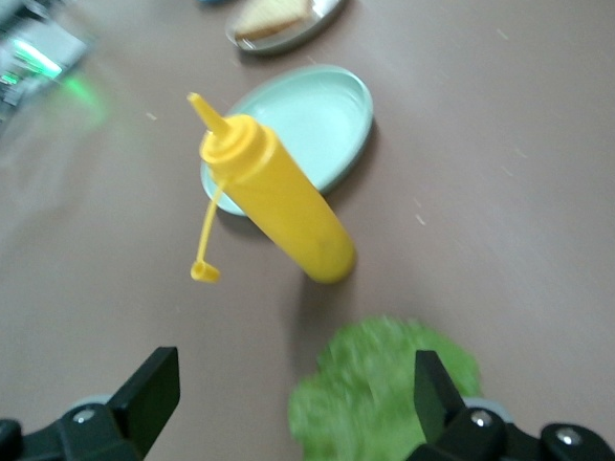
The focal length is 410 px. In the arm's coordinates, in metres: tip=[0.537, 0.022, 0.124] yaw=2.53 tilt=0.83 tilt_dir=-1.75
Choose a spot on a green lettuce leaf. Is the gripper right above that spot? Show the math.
Green lettuce leaf: pixel (351, 413)
Spot straight below the gripper: (387, 404)
Error right in the picture ≈ -0.024 m
Error up in the picture ≈ -0.003 m
Picture right, in the arm's axes = (cos(yaw), sin(yaw)) = (cos(2.53), sin(2.53)) = (-0.819, 0.574)
Picture up, in the arm's axes = (-sin(yaw), cos(yaw)) = (-0.574, -0.819)
Move = error right × picture right + error up × picture up = -0.024 × (-0.819, 0.574) + (-0.003) × (-0.574, -0.819) = (0.021, -0.011) m
Target = tip + move = (0.537, 0.022) + (0.021, -0.011) = (0.558, 0.011) m
Distance to move = √(0.021² + (-0.011)²) = 0.024 m
Lined up (within 0.02 m)? 0.024 ≥ 0.02, so no
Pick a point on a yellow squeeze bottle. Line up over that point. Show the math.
Yellow squeeze bottle: pixel (248, 161)
Spot straight below the gripper: (387, 404)
Error right in the picture ≈ -0.031 m
Error up in the picture ≈ 0.110 m
Picture right, in the arm's axes = (cos(yaw), sin(yaw)) = (cos(2.53), sin(2.53)) = (-0.819, 0.574)
Picture up, in the arm's axes = (-sin(yaw), cos(yaw)) = (-0.574, -0.819)
Move = error right × picture right + error up × picture up = -0.031 × (-0.819, 0.574) + 0.110 × (-0.574, -0.819) = (-0.038, -0.108) m
Target = tip + move = (0.537, 0.022) + (-0.038, -0.108) = (0.499, -0.086) m
Distance to move = √((-0.038)² + (-0.108)²) = 0.114 m
Already lined up (within 0.02 m)? 0.114 ≥ 0.02, so no
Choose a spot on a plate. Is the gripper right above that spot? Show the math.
Plate: pixel (319, 107)
Spot straight below the gripper: (387, 404)
Error right in the picture ≈ -0.053 m
Error up in the picture ≈ 0.314 m
Picture right, in the arm's axes = (cos(yaw), sin(yaw)) = (cos(2.53), sin(2.53)) = (-0.819, 0.574)
Picture up, in the arm's axes = (-sin(yaw), cos(yaw)) = (-0.574, -0.819)
Move = error right × picture right + error up × picture up = -0.053 × (-0.819, 0.574) + 0.314 × (-0.574, -0.819) = (-0.137, -0.288) m
Target = tip + move = (0.537, 0.022) + (-0.137, -0.288) = (0.400, -0.266) m
Distance to move = √((-0.137)² + (-0.288)²) = 0.319 m
Lined up (within 0.02 m)? 0.319 ≥ 0.02, so no
